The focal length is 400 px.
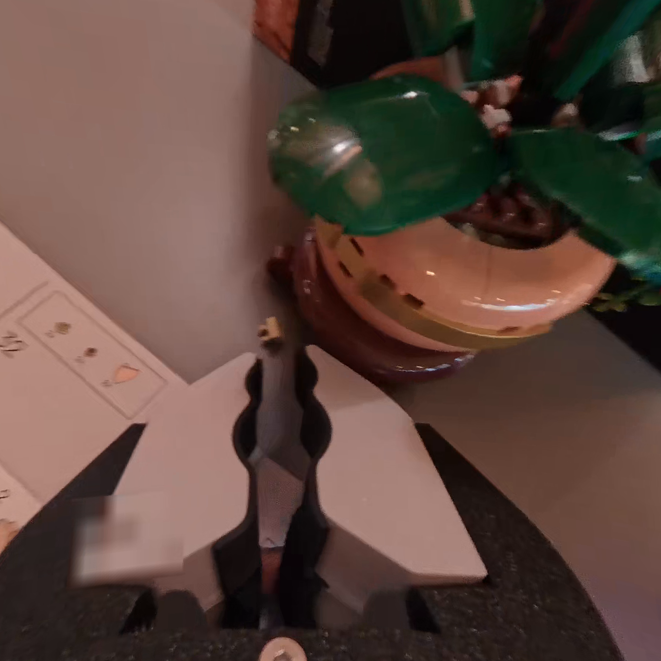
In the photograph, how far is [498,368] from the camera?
0.176 meters

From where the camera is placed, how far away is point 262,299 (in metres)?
0.159

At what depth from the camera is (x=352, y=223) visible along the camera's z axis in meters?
0.078

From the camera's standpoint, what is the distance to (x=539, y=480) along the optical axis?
0.160 metres

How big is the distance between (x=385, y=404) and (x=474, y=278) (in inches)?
1.38

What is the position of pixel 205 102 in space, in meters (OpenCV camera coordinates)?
(-0.058, -0.099, 0.191)

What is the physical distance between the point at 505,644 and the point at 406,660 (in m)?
0.016

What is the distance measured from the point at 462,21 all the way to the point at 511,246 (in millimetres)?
45

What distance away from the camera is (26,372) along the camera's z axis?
0.122 metres

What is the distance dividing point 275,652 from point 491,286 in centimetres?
8.2

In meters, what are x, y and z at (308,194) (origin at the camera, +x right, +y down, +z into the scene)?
(-0.005, -0.024, 0.078)

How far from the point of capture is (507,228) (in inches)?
4.00

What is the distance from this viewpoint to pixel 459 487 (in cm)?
7.8

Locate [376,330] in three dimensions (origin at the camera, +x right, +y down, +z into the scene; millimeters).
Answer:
(13, 1, 126)

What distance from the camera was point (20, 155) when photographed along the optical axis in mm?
155

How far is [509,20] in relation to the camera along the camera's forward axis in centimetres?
9.5
